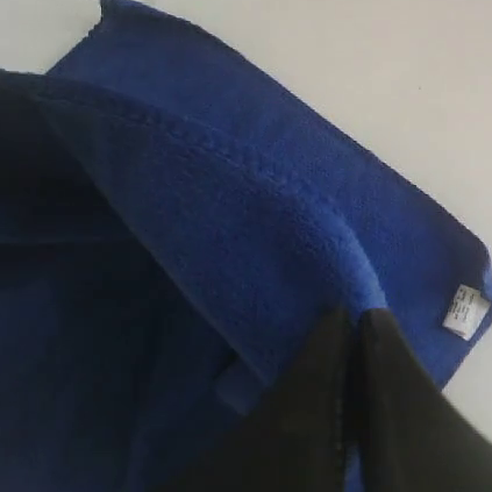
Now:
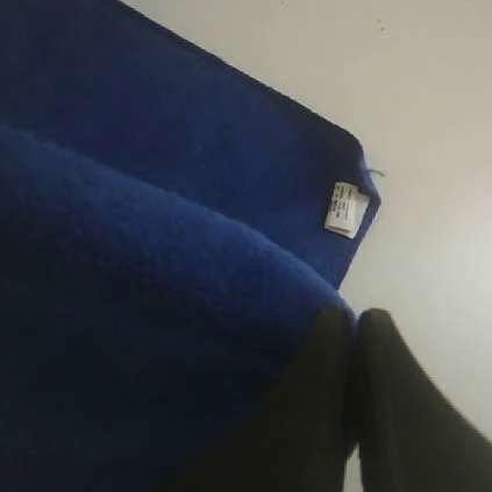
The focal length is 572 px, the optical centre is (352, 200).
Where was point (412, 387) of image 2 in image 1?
on the gripper
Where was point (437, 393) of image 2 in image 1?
on the gripper
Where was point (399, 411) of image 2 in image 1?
on the gripper
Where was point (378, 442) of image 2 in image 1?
on the gripper
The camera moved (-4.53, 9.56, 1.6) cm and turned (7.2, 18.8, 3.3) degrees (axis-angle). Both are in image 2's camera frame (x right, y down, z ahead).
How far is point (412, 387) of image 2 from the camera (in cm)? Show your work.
In image 1: it moves with the camera, so can't triangulate
Estimated depth ≈ 8.6 cm
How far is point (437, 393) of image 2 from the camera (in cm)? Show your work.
In image 1: it moves with the camera, so can't triangulate
Estimated depth ≈ 8.3 cm
